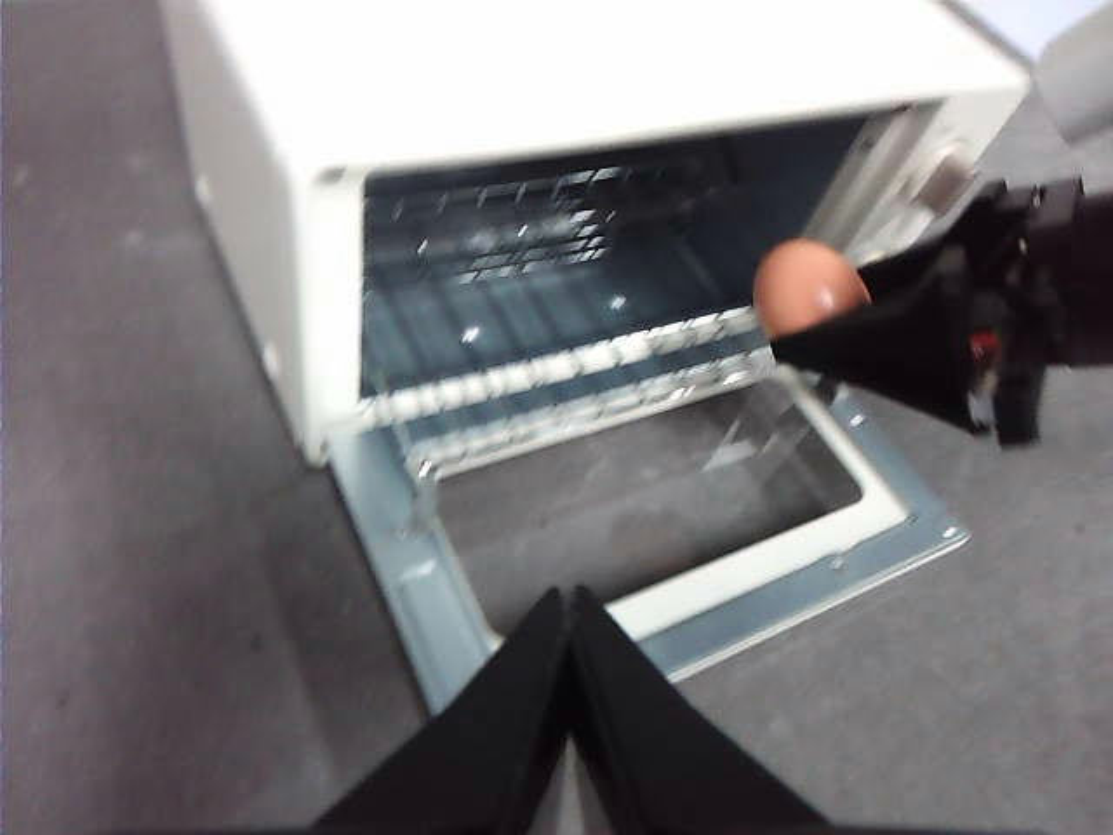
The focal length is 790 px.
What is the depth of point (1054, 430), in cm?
55.8
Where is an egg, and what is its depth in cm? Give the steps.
Position in the image: (806, 282)
Edges: (786, 240), (820, 321)
Size in the image = √((820 - 786)² + (321 - 240)²) = 88 px
Real size ≈ 4.3 cm
Distance from the camera = focal length × real size / size in the image = 790 × 4.3 / 88 = 38.6 cm
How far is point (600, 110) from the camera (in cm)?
28.1
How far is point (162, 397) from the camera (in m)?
0.406
